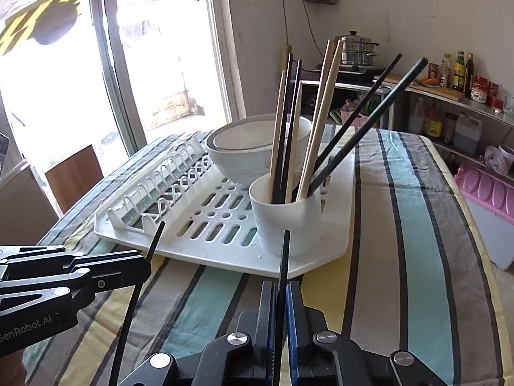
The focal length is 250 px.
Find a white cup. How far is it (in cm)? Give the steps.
Position in the image: (300, 217)
Edges: (254, 217), (321, 212)
Apparent span = √((321 - 254)² + (217 - 212)²) = 67 px
True span ≈ 6.2 cm
Depth = focal length × true span / apparent span = 250 × 6.2 / 67 = 23.1 cm
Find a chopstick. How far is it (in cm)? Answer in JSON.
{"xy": [419, 67], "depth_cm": 8.0}
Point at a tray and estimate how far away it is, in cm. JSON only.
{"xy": [207, 212], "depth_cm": 32.5}
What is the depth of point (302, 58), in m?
1.409
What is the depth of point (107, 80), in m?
0.838
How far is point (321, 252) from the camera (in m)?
0.235
